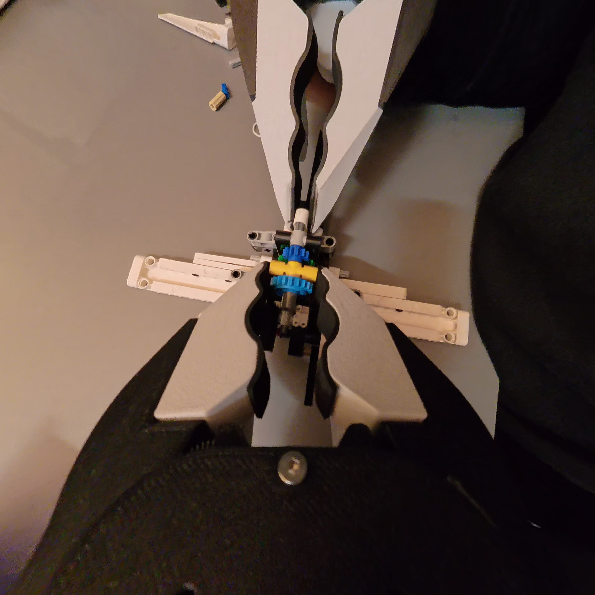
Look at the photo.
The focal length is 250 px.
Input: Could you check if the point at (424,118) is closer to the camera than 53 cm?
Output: yes
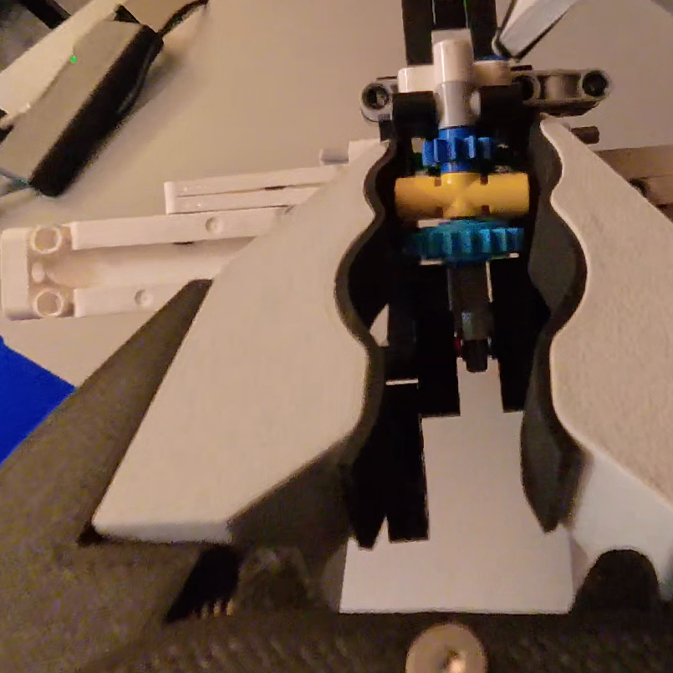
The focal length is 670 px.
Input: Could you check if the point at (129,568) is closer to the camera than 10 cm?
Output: yes
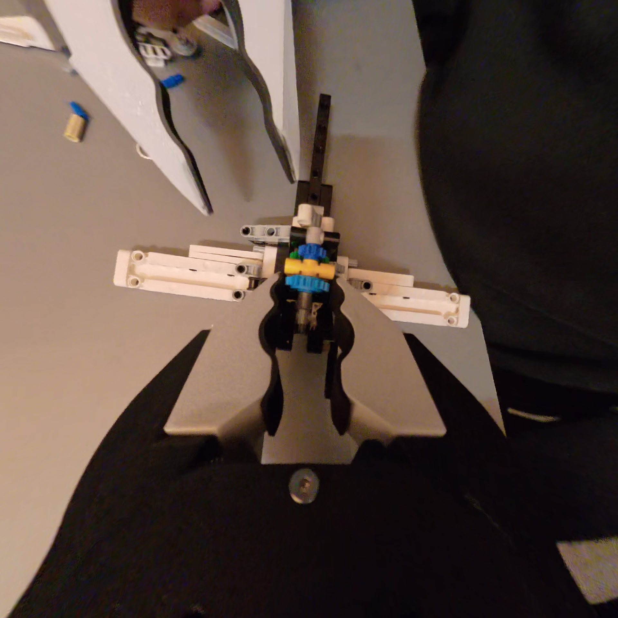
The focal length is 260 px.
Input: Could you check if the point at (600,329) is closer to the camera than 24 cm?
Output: yes
